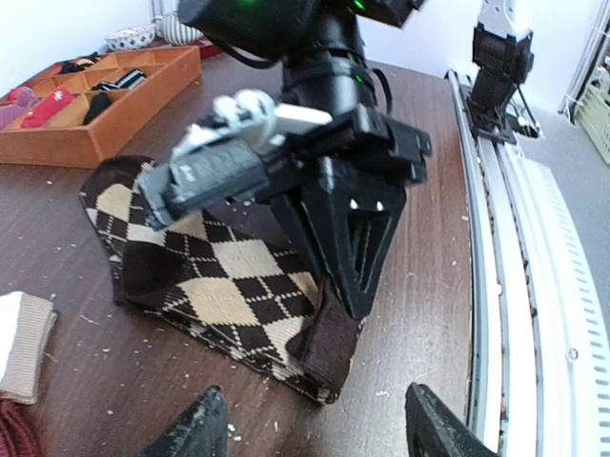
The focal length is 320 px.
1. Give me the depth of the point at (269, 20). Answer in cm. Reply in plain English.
The estimated depth of the point at (269, 20) from the camera is 13.6 cm.
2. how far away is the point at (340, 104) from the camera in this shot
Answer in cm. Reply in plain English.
The camera is separated from the point at (340, 104) by 16.4 cm.
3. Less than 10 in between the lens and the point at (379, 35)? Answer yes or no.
no
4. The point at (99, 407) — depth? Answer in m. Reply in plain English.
Looking through the camera, the point at (99, 407) is about 0.137 m away.
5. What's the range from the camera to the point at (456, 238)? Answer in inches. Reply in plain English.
The point at (456, 238) has a depth from the camera of 9.7 in.
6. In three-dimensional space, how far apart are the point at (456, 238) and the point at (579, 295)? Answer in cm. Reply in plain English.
As the crow flies, the point at (456, 238) to the point at (579, 295) is 12.8 cm.
